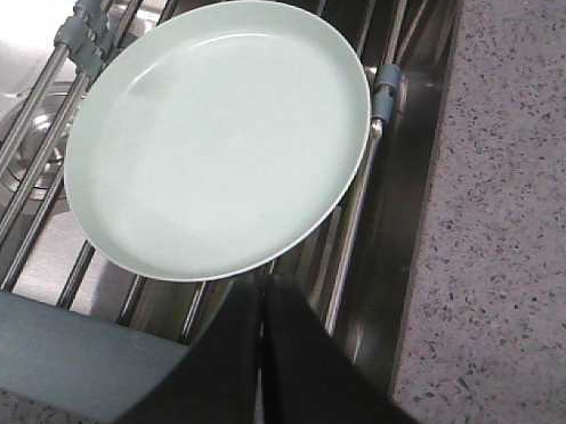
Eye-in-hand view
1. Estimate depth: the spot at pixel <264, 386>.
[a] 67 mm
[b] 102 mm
b
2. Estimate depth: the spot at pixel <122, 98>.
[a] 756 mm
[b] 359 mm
b
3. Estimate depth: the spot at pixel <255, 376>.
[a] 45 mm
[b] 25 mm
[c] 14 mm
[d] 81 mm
d
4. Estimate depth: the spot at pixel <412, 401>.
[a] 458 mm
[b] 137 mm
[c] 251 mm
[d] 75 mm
c
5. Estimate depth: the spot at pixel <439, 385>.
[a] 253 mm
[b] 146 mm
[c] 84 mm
a
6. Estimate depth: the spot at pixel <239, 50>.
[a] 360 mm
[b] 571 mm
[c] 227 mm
a
